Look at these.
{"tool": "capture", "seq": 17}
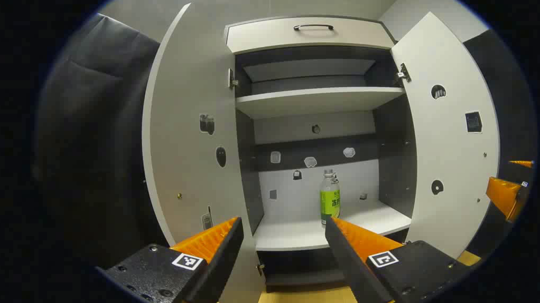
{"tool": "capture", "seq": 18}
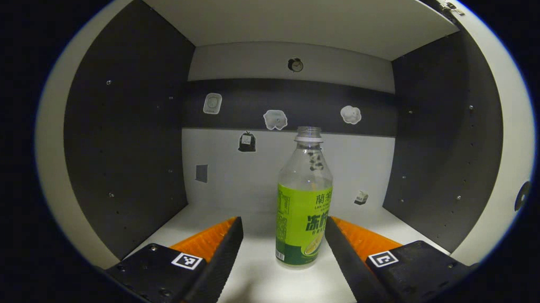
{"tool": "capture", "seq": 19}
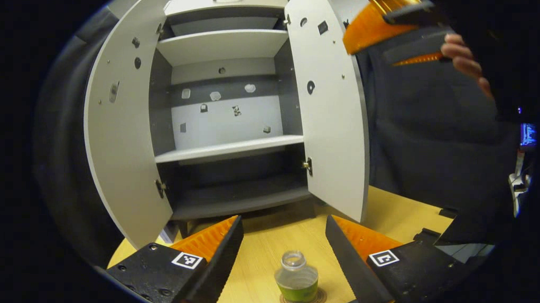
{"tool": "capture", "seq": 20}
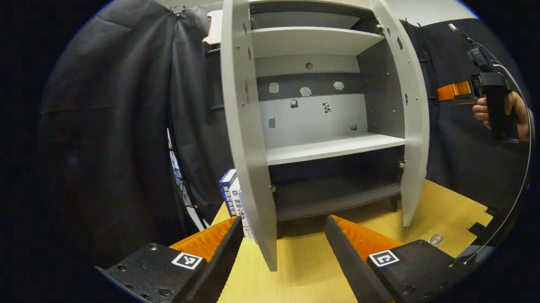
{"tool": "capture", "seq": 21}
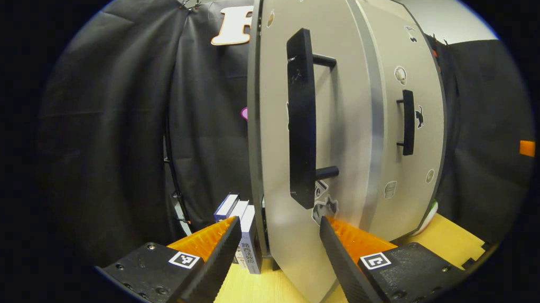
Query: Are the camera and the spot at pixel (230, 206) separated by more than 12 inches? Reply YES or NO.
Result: YES.
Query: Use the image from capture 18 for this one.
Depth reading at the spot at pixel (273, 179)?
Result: 12.9 inches.
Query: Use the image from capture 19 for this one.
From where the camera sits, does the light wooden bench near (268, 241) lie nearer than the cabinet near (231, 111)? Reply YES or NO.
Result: YES.
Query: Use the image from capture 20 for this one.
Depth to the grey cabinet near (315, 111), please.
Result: 26.4 inches.
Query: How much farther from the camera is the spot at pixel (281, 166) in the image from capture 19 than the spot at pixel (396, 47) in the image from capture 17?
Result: 17.4 inches.
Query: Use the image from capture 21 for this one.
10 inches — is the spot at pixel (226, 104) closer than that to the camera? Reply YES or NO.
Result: NO.
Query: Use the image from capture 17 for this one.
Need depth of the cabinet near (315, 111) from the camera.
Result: 22.9 inches.
